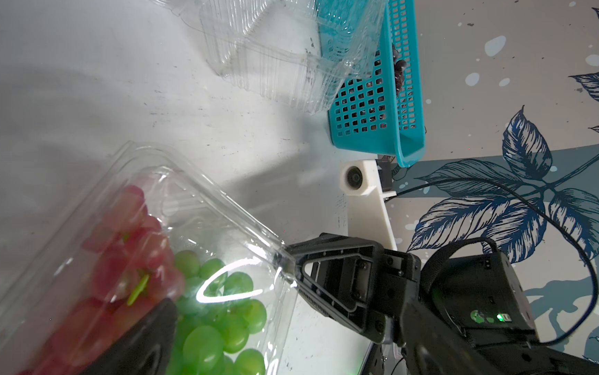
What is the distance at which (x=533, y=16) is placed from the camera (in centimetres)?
42.9

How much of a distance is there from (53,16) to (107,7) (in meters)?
0.029

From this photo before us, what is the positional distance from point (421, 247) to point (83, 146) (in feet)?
2.236

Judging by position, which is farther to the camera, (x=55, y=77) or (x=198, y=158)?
(x=198, y=158)

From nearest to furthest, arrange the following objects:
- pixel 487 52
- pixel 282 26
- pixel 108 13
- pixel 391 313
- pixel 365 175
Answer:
1. pixel 108 13
2. pixel 391 313
3. pixel 365 175
4. pixel 282 26
5. pixel 487 52

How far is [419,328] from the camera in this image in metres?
0.088

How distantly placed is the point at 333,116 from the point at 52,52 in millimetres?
307

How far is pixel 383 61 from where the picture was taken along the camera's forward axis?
0.944 ft

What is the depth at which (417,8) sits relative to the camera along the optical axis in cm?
52.6

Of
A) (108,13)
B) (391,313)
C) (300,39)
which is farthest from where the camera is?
(300,39)

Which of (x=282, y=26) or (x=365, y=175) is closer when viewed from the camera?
(x=365, y=175)

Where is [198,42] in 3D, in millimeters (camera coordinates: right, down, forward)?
(-81, -108, 176)

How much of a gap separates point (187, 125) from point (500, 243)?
2.094 feet

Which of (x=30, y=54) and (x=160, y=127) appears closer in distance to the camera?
(x=30, y=54)

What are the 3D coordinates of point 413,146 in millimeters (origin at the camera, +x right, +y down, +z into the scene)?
(226, -77, 473)

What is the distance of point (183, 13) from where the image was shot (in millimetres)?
166

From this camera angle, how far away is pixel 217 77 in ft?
0.627

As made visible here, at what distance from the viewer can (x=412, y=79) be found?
0.480 metres

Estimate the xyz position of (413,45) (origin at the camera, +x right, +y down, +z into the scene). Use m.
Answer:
(0.227, -0.268, 0.467)

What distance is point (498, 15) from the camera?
1.491ft

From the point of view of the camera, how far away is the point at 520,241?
0.503m

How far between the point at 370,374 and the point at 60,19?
0.572 meters

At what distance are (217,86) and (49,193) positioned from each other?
0.423 ft
